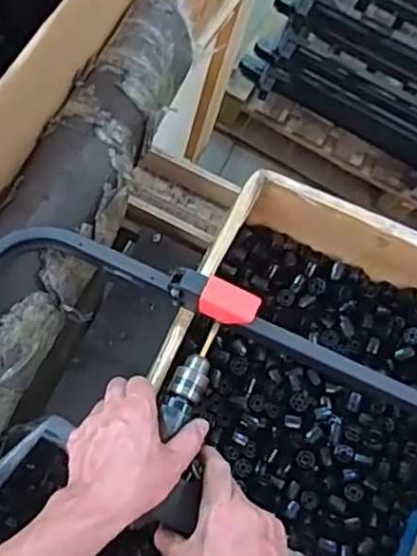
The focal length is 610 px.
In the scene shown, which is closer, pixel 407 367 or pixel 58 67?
pixel 58 67

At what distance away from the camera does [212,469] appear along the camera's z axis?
21.24 inches

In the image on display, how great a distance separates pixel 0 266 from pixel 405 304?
0.493 metres

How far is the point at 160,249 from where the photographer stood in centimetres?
88.5

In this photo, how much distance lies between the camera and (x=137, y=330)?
2.706 feet

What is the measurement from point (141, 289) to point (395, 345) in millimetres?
328

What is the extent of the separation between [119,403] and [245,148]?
132.1 centimetres

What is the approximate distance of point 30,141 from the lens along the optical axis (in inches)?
27.39

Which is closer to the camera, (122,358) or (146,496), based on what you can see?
(146,496)

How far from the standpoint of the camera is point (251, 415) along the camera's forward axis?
75.6 centimetres

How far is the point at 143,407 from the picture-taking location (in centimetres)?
52.6

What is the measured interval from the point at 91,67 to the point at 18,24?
0.345 ft

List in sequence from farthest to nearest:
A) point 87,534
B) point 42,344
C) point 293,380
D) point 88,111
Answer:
point 293,380 > point 88,111 > point 42,344 > point 87,534

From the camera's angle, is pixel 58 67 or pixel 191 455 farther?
pixel 58 67

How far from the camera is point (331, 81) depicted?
5.033 ft

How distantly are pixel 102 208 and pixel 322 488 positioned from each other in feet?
1.354

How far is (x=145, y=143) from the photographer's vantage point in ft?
2.457

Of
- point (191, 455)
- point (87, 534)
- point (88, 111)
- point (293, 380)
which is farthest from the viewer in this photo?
point (293, 380)

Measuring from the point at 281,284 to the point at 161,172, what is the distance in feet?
0.928

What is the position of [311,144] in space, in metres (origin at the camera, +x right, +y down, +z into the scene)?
(0.242, -0.324, 1.643)

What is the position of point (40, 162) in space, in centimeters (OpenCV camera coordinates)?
(-19.1, -12.8, 68.0)

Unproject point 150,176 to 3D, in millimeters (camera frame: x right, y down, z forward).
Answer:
(-94, -149, 944)

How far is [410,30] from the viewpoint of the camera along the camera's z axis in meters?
1.773
